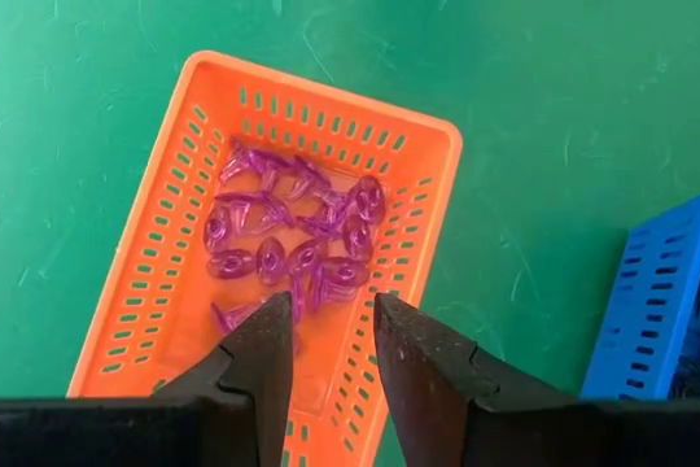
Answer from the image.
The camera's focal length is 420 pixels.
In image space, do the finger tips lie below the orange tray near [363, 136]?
yes
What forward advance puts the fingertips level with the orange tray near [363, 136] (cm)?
9.1 cm
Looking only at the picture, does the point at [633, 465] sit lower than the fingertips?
yes
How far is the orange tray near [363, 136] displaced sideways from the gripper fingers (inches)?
right 0.7 in
